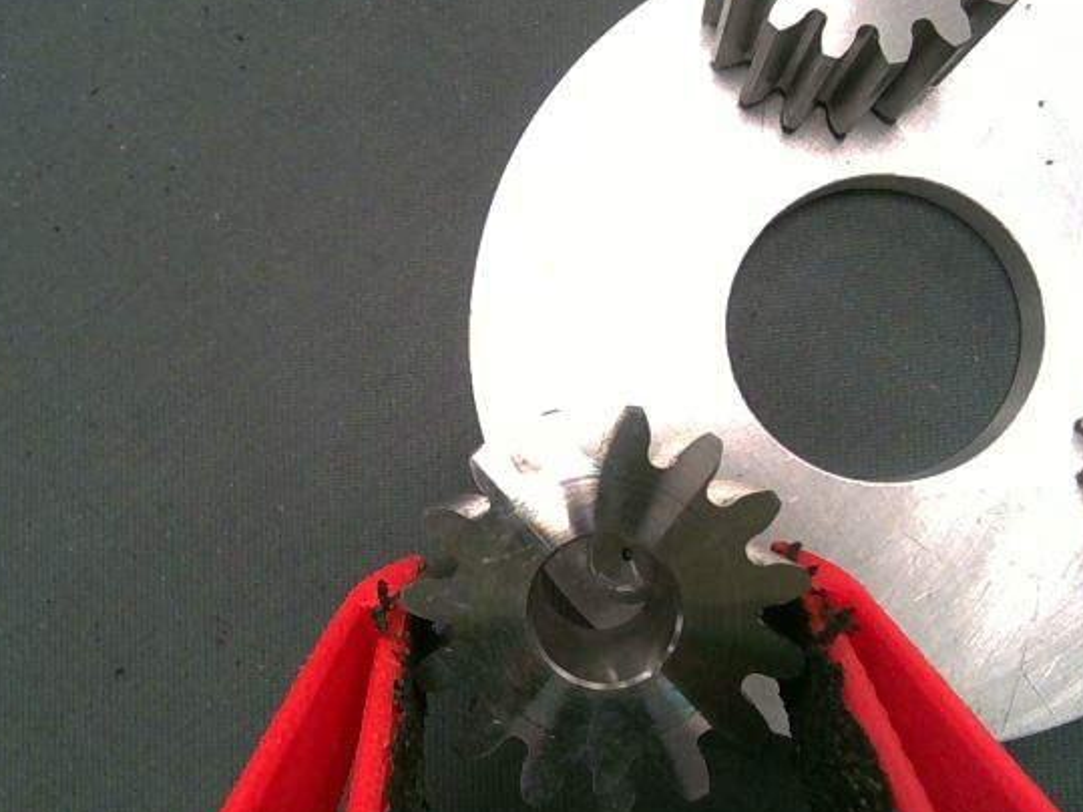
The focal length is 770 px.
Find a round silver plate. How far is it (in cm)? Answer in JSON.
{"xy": [639, 187], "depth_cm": 13.4}
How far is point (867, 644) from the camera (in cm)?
7.7
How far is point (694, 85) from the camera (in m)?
0.134
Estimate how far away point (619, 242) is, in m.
0.134
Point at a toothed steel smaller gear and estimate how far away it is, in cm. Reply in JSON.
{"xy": [850, 7], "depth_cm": 10.6}
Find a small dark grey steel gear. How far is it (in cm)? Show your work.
Location: (635, 610)
Edge pixels: (422, 667), (799, 566)
Apparent size = √((799 - 422)² + (667 - 566)²) = 390 px
True size ≈ 4.1 cm
Depth = focal length × true size / apparent size = 770 × 4.1 / 390 = 8.1 cm
